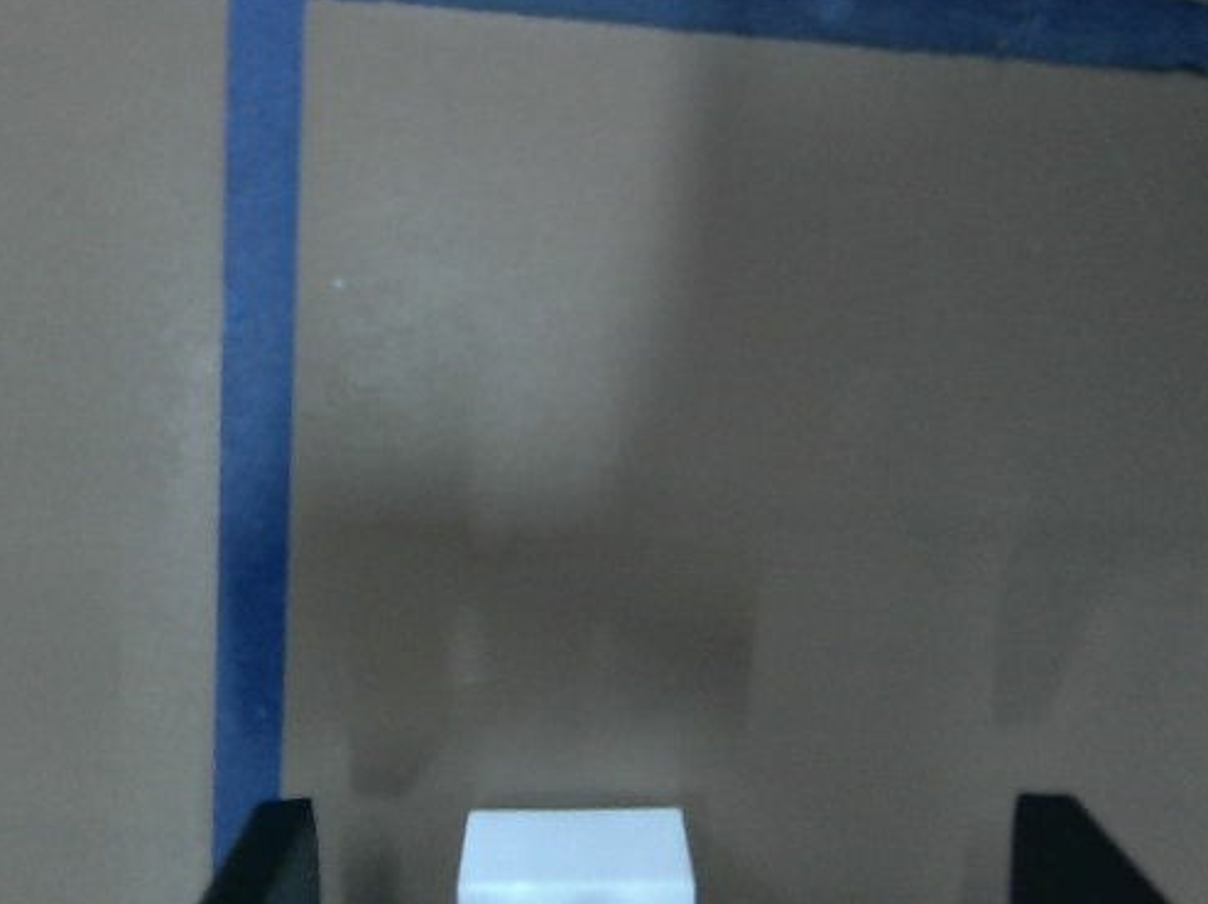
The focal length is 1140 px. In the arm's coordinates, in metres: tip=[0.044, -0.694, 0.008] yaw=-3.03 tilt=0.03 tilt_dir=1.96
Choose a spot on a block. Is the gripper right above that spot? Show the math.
Block: pixel (572, 897)
Where the gripper would land: (664, 771)
Offset right in the picture ≈ -0.014 m
Offset up in the picture ≈ -0.009 m
Picture right, in the arm's axes = (cos(yaw), sin(yaw)) = (cos(-3.03), sin(-3.03)) = (-0.994, -0.111)
Picture up, in the arm's axes = (-sin(yaw), cos(yaw)) = (0.111, -0.994)
Move = offset right * picture right + offset up * picture up = -0.014 * (-0.994, -0.111) + (-0.009) * (0.111, -0.994) = (0.013, 0.010) m
New position = tip + move = (0.044, -0.694) + (0.013, 0.010) = (0.057, -0.684) m
Distance to move = sqrt(0.013^2 + 0.010^2) = 0.016 m
Lined up (within 0.02 m)? 0.016 < 0.02, so yes
